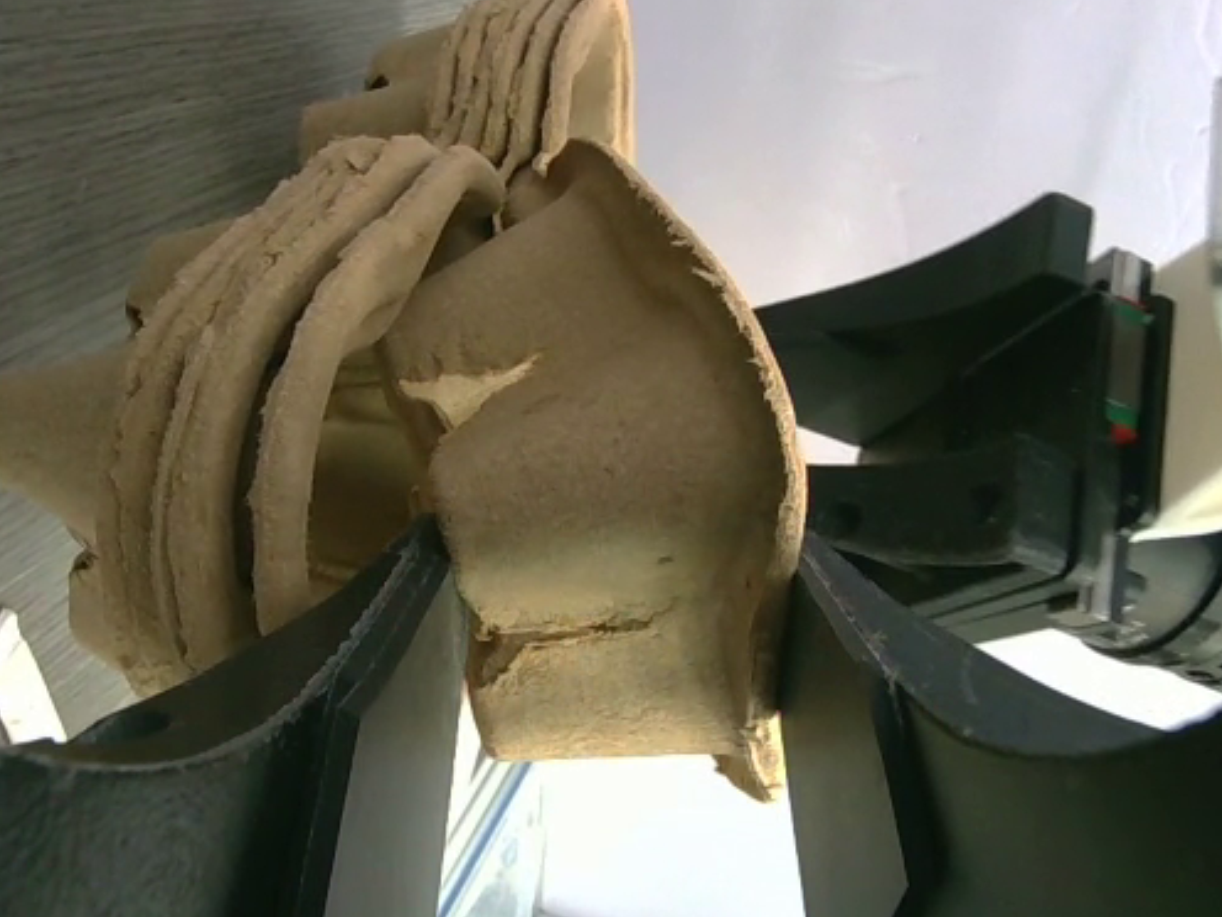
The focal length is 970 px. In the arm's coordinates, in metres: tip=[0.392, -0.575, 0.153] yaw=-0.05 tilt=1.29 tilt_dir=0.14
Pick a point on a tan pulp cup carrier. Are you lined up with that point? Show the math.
Tan pulp cup carrier: pixel (466, 326)
Where the gripper would land if lowered straight down: (371, 483)
Gap right in the picture: about 0.011 m
Gap up in the picture: about 0.027 m
Picture right, in the arm's axes = (cos(yaw), sin(yaw)) = (cos(-0.05), sin(-0.05)) = (0.999, -0.050)
Picture up, in the arm's axes = (-sin(yaw), cos(yaw)) = (0.050, 0.999)
Move = gap right * picture right + gap up * picture up = 0.011 * (0.999, -0.050) + 0.027 * (0.050, 0.999) = (0.012, 0.026) m
Target = tip + move = (0.392, -0.575) + (0.012, 0.026) = (0.404, -0.549) m
Length of the move = sqrt(0.012^2 + 0.026^2) = 0.029 m
Lined up (within 0.02 m)? 0.029 >= 0.02, so no
